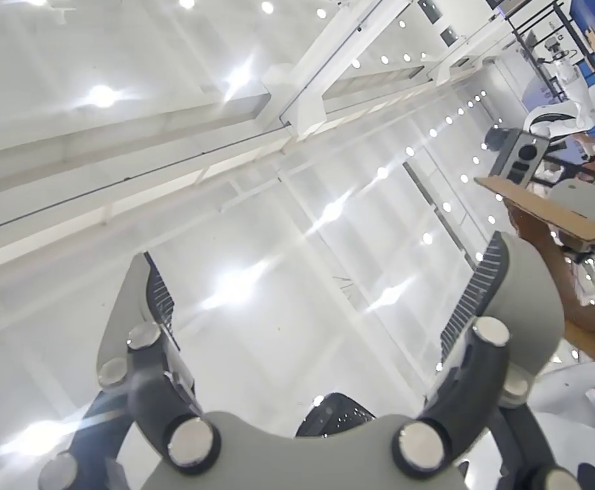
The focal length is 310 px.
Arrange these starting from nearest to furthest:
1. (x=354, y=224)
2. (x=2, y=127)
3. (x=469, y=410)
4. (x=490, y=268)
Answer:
(x=469, y=410)
(x=490, y=268)
(x=2, y=127)
(x=354, y=224)

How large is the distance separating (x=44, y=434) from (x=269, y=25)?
6533 mm

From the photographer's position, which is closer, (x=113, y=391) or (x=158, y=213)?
(x=113, y=391)

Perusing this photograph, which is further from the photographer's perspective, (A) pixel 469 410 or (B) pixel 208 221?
(B) pixel 208 221

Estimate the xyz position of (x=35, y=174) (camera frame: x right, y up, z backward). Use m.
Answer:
(-3.061, 0.833, -3.518)

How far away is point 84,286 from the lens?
3.52m

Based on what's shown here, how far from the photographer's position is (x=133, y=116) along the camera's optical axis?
3856 millimetres

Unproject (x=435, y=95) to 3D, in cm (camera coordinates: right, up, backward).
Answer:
(356.6, 377.7, -751.5)

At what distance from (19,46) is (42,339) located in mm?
3185

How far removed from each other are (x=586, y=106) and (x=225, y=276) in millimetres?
3775

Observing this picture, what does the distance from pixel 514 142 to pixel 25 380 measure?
426.7 cm

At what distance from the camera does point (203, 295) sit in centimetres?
398.7

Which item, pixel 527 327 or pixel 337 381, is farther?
pixel 337 381

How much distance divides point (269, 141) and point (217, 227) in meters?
1.55

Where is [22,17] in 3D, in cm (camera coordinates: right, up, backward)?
(-304.6, 251.8, -309.3)

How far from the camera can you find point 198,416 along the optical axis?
0.225 ft

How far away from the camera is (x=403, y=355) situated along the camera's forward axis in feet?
15.36

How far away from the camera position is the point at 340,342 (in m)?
4.39

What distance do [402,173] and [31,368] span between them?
251.84 inches

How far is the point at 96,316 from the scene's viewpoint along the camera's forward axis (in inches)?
136.65

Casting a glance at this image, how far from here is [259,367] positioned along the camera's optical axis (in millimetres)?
3900

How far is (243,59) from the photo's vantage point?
4.84m

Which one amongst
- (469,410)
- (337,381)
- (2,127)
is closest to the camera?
(469,410)
